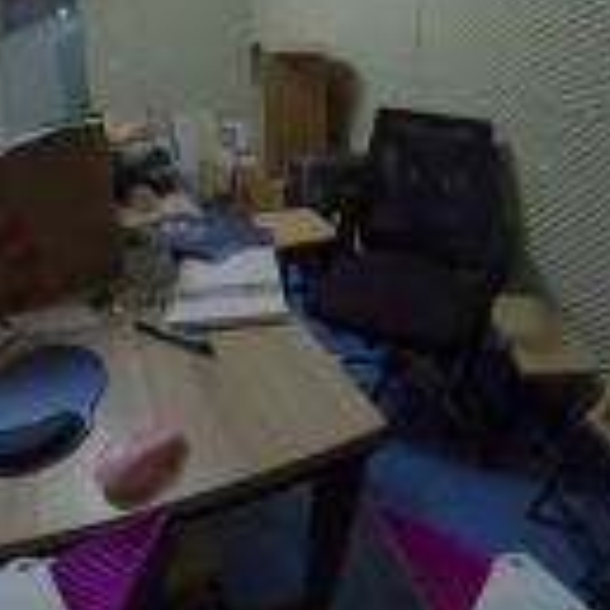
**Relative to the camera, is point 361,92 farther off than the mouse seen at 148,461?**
Yep.

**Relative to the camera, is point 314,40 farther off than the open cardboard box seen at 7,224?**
Yep.

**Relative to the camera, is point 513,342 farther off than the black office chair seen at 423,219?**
Nope.

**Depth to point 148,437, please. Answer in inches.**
About 14.9 inches.

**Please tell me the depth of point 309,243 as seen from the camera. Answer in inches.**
About 64.2 inches.

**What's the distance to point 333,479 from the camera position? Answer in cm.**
About 49.4 centimetres.

